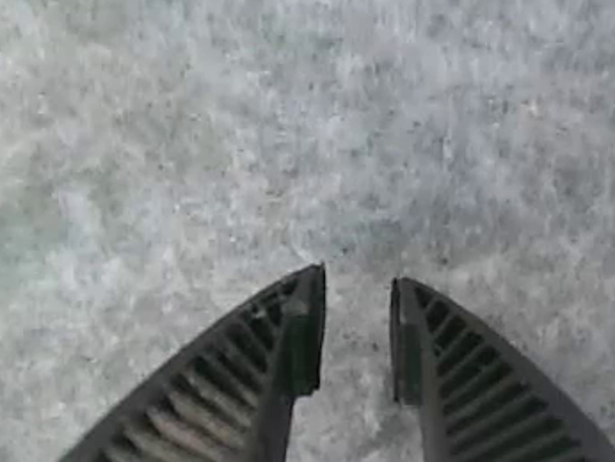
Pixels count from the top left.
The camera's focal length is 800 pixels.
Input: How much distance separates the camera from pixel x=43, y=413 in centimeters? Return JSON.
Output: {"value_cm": 17}
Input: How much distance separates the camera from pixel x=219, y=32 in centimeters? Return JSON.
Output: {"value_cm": 16}
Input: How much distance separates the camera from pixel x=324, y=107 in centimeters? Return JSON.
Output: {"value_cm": 16}
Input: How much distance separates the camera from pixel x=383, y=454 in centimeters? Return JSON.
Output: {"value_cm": 16}
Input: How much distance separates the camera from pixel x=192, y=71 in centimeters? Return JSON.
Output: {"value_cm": 16}
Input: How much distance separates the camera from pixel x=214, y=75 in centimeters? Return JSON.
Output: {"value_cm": 16}
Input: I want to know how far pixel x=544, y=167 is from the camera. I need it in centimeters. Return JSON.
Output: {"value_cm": 16}
